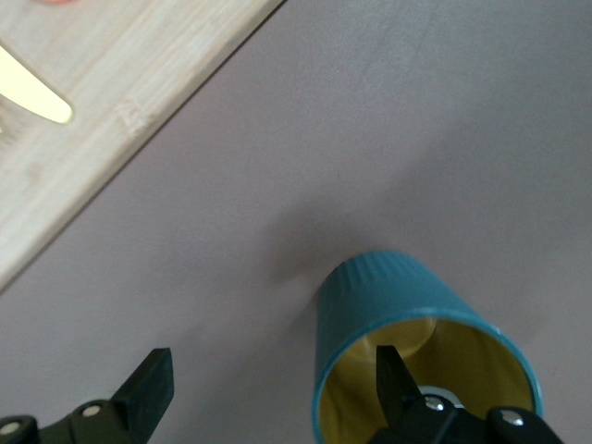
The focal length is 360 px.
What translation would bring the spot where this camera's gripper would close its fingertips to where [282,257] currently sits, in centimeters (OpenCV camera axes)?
(0.1, -3.9, 5.5)

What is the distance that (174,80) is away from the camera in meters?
0.191

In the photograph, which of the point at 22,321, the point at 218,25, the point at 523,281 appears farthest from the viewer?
the point at 22,321

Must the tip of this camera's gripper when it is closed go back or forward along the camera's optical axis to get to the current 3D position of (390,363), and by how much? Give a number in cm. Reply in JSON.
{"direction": "back", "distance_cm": 3.3}

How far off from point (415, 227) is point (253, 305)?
11.0cm

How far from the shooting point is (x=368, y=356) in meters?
0.219

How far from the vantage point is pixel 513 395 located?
0.154m

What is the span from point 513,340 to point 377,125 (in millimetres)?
155

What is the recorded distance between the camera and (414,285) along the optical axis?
16.4cm

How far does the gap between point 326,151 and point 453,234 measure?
9.0 cm

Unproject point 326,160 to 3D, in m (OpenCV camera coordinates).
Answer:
(0.017, -0.036, 0.208)

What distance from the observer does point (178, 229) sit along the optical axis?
220 mm

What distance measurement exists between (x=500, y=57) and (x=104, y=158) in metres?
0.226

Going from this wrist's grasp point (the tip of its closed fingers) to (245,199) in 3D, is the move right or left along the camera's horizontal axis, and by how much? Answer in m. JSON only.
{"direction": "left", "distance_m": 0.021}

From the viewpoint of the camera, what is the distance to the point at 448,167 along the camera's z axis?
20.4 centimetres

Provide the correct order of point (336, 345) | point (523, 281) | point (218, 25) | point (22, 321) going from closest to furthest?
point (336, 345)
point (218, 25)
point (523, 281)
point (22, 321)

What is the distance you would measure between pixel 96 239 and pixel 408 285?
0.610 ft

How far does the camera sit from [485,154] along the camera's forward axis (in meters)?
0.201

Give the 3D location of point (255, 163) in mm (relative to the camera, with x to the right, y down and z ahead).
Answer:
(-25, -35, 210)

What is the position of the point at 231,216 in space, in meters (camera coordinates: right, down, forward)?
(-0.040, -0.004, 0.216)

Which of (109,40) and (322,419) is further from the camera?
(109,40)

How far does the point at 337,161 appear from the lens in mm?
207

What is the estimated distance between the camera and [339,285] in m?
0.191

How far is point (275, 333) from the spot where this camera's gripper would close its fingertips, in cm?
6.4

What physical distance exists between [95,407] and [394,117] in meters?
0.188

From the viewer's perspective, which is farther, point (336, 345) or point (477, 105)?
point (477, 105)
